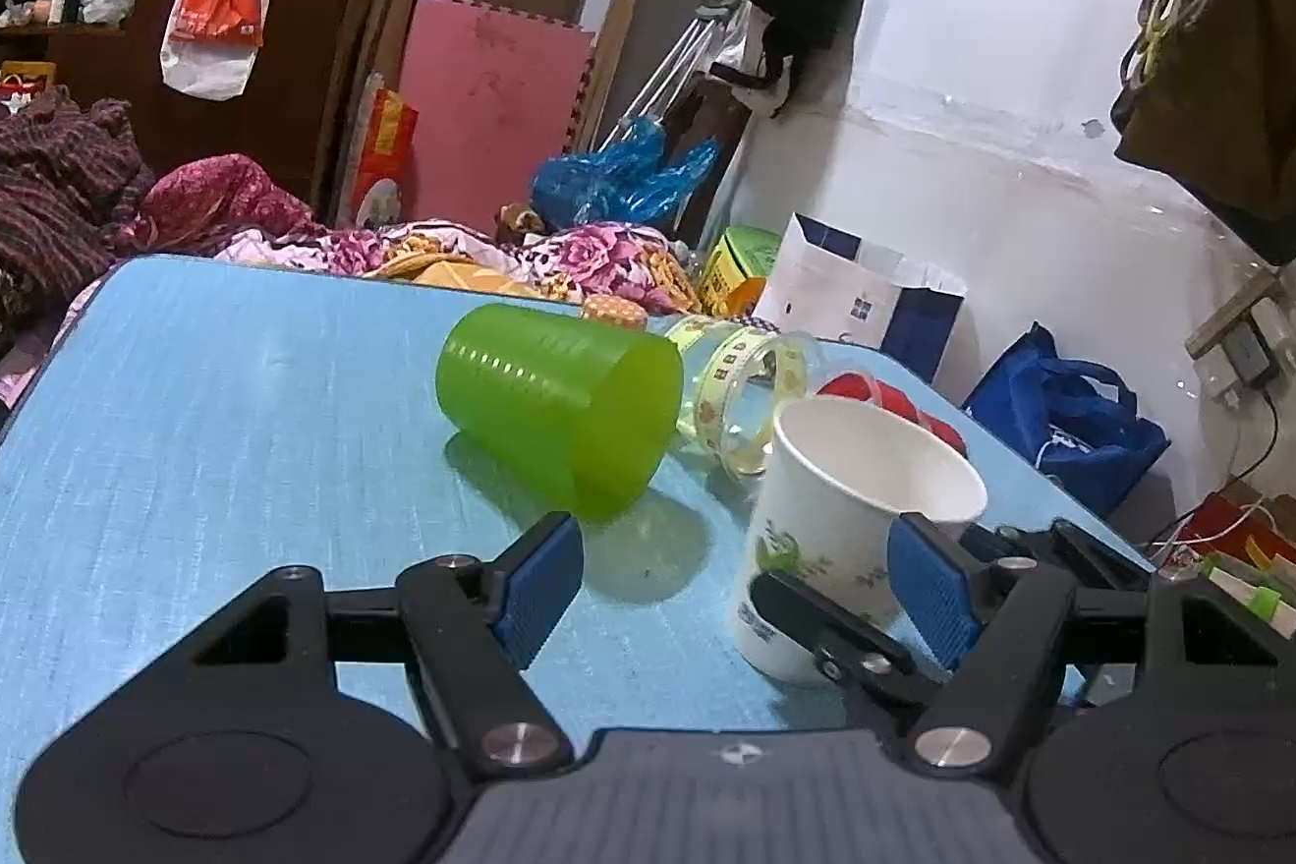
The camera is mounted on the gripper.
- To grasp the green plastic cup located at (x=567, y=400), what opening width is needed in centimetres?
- approx. 7 cm
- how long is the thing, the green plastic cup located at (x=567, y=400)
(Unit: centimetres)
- approx. 10 cm
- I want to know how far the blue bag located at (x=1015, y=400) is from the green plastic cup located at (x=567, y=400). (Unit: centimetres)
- approx. 68 cm
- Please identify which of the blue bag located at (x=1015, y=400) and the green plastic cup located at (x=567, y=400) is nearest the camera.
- the green plastic cup
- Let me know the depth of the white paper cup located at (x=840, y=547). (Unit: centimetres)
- approx. 20 cm
